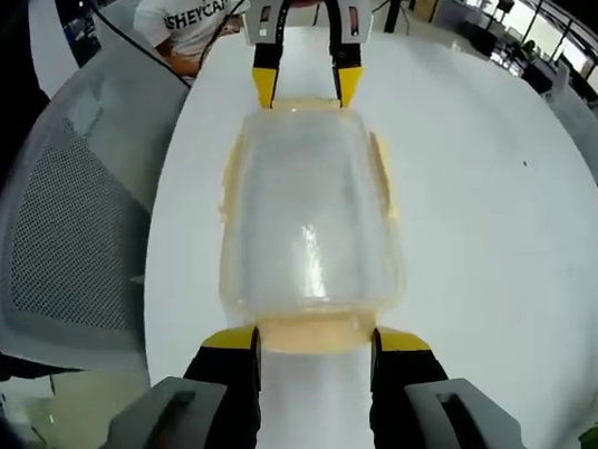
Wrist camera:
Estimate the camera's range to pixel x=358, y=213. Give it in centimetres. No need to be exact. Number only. 19
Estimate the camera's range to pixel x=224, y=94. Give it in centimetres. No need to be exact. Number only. 33
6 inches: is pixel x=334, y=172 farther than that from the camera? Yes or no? Yes.
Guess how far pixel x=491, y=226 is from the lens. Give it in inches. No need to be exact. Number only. 9
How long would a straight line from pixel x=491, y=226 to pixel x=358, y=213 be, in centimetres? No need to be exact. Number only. 20
